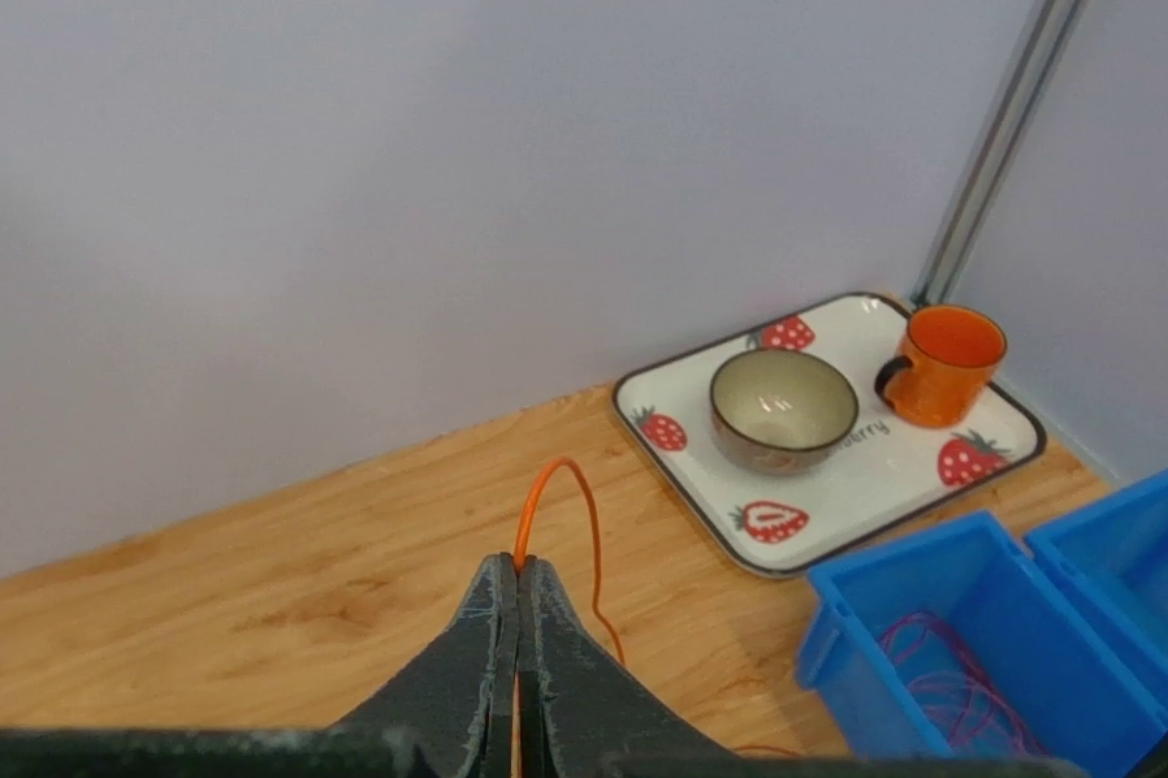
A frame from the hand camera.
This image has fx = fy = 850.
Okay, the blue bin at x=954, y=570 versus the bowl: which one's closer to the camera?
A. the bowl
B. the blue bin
B

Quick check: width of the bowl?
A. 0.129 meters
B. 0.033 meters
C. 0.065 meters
A

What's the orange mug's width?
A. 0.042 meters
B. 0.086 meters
B

